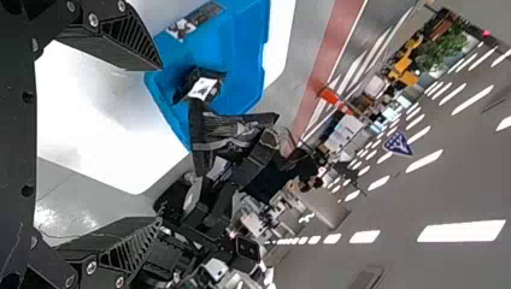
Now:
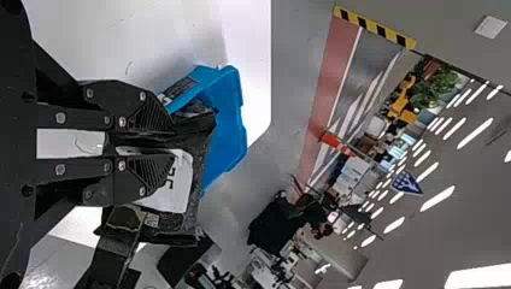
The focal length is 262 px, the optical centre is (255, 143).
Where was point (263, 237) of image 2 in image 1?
[254, 186]
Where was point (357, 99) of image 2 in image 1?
[360, 56]
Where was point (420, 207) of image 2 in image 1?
[405, 168]
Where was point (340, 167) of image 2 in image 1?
[333, 125]
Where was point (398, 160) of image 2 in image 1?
[390, 122]
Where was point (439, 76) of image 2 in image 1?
[448, 37]
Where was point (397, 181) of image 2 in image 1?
[389, 141]
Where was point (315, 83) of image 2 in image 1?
[321, 34]
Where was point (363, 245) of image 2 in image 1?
[347, 199]
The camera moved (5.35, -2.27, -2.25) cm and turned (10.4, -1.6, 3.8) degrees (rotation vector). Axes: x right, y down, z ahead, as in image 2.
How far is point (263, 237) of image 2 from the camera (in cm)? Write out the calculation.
In image 1: (254, 186)
Lens distortion: small
With the camera's turn undone = (254, 186) rotated by (-10.4, 1.6, -3.8) degrees = (266, 237)
Parallax in x = 266 − 263 = 3 px, too small to triangulate
Estimated depth ≈ 477.9 cm
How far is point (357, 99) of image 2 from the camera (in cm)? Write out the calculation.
In image 1: (360, 56)
Lens distortion: small
With the camera's turn undone = (360, 56) rotated by (-10.4, 1.6, -3.8) degrees = (359, 99)
Parallax in x = 359 − 357 = 2 px, too small to triangulate
Estimated depth ≈ 562.6 cm
